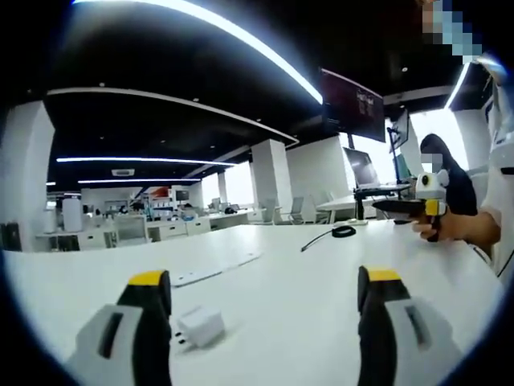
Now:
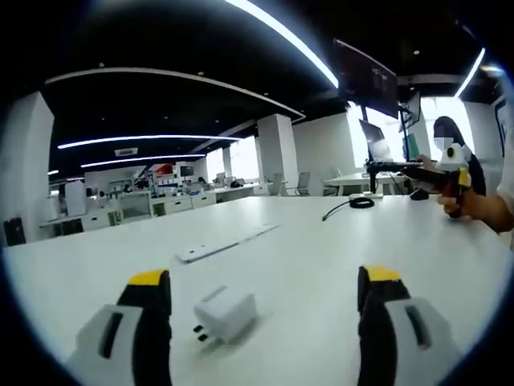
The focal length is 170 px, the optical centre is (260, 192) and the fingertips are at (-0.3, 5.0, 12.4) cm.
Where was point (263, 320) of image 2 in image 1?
[231, 332]
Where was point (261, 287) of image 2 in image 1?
[234, 309]
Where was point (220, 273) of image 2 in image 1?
[203, 296]
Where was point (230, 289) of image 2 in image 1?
[205, 309]
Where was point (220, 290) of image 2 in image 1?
[197, 309]
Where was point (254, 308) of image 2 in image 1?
[222, 323]
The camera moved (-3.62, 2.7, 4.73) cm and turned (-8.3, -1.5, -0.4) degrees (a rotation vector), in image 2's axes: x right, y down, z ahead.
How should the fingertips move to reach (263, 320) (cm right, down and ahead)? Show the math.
In image 1: (231, 332)
Lens distortion: too large to triangulate
Depth by eye ≈ 13.1 cm
Right of the camera ≈ 0.3 cm
Down from the camera ≈ 12.5 cm
From the fingertips = (right, down, depth) − fingertips = (0.3, 12.5, 13.1) − (-0.3, 5.0, 12.4) = (0.6, 7.5, 0.7) cm
Between the fingers? no
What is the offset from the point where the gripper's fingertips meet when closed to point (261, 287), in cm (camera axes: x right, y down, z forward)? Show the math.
In image 1: (234, 309)
Lens distortion: too large to triangulate
Depth by eye ≈ 19.1 cm
Right of the camera ≈ 0.1 cm
Down from the camera ≈ 12.0 cm
From the fingertips = (right, down, depth) − fingertips = (0.1, 12.0, 19.1) − (-0.3, 5.0, 12.4) = (0.4, 7.0, 6.7) cm
Between the fingers? no
